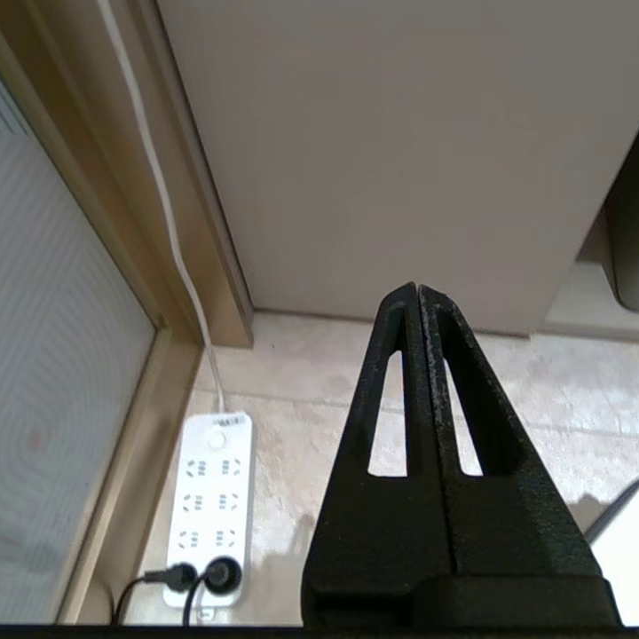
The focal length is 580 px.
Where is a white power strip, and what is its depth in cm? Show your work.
Pixel: (211, 517)
Edge pixels: (173, 508), (251, 512)
Apparent size = √((251 - 173)² + (512 - 508)²) = 78 px
Actual size ≈ 8.9 cm
Distance = focal length × actual size / apparent size = 580 × 8.9 / 78 = 66.2 cm
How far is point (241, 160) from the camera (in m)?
0.576
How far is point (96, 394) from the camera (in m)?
0.571
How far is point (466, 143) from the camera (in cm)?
52.9
